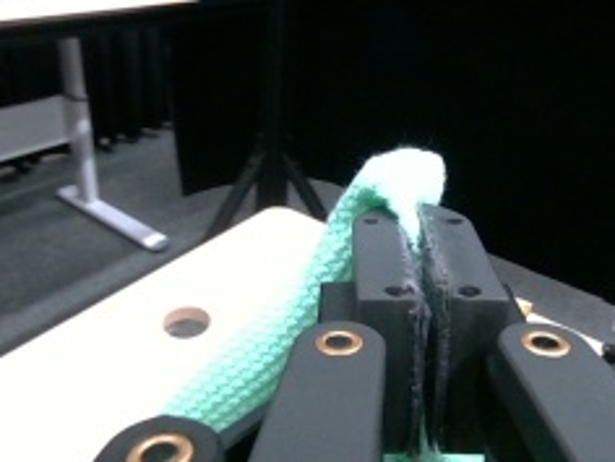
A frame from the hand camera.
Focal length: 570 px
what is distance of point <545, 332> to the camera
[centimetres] 7.2 centimetres.
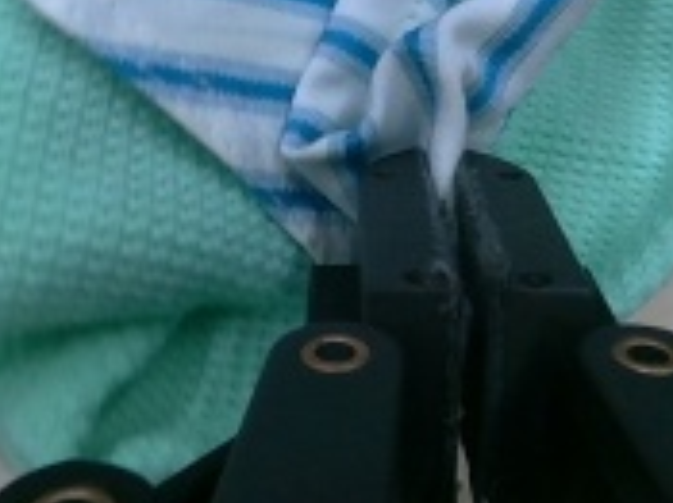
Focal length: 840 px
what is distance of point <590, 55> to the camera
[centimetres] 12.6 centimetres.
